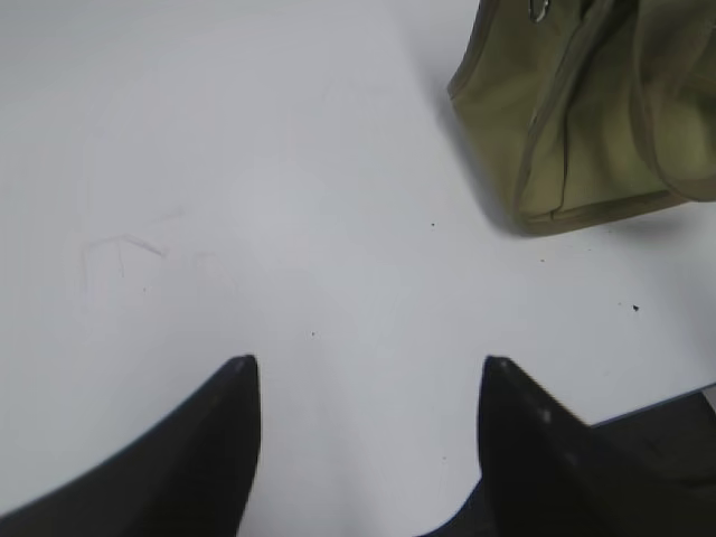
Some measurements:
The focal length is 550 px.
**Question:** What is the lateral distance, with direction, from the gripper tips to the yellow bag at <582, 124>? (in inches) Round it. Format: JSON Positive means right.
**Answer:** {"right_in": 5}

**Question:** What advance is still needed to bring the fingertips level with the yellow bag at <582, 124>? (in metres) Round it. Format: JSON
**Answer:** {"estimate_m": 0.24}

